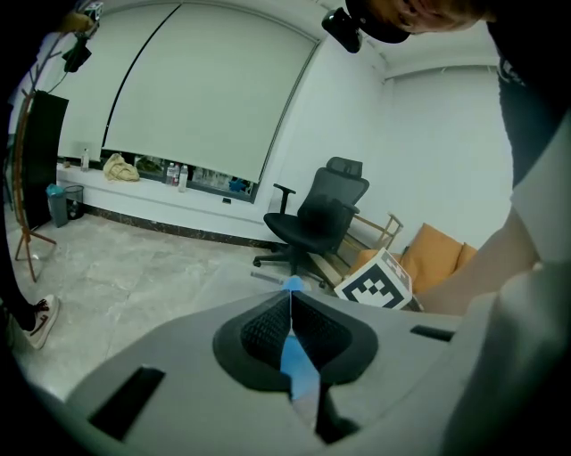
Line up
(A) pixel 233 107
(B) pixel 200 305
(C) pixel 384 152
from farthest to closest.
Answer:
(C) pixel 384 152
(A) pixel 233 107
(B) pixel 200 305

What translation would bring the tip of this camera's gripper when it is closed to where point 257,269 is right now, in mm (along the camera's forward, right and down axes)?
(520, -152, 158)

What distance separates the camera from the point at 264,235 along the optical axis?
1304 millimetres

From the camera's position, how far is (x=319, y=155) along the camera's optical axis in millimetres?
1187

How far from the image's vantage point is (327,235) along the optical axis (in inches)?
39.57

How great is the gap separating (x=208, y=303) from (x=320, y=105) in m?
1.745

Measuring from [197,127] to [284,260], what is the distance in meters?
1.353

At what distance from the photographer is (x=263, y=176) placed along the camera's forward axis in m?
1.203

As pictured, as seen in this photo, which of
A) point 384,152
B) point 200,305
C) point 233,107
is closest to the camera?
point 200,305

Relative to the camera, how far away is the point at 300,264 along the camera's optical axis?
120.9 centimetres

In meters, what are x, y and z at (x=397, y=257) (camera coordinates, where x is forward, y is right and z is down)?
(0.813, 0.805, 0.234)

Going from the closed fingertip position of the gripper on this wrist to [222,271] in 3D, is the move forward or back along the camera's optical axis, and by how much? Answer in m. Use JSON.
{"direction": "forward", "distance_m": 0.556}

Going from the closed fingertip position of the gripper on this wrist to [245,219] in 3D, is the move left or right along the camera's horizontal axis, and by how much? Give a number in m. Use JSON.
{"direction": "left", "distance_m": 0.377}

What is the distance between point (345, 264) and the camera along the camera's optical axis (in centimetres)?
107.3

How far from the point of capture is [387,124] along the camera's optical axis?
3.722 feet

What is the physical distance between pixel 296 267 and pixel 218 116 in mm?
1432

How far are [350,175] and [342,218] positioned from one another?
0.417 m

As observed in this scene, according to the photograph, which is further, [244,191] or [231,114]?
[244,191]

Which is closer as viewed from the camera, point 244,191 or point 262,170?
point 262,170

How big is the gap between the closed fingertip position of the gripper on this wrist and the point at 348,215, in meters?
0.845

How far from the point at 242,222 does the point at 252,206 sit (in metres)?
0.207

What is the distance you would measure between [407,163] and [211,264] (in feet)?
6.273

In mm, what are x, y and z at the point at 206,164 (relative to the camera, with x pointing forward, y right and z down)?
(1022, -707, -543)

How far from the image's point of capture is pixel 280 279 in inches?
24.84

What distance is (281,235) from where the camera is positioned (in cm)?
84.7

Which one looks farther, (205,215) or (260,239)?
(260,239)

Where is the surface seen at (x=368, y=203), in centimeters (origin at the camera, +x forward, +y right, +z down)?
(132.7, 87.5, -24.5)
